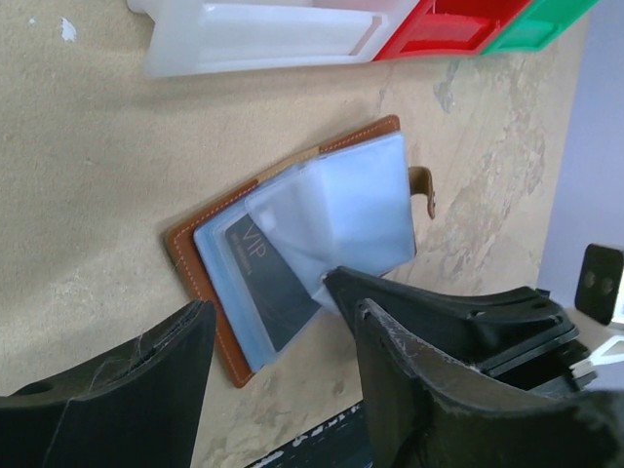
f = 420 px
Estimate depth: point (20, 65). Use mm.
about 138 mm

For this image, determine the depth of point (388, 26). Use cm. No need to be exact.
about 20 cm

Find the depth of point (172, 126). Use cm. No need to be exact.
about 18 cm

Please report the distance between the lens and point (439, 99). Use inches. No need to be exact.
about 13 in

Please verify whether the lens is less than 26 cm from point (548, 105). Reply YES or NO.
NO

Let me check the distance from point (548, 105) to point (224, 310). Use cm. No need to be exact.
about 48 cm

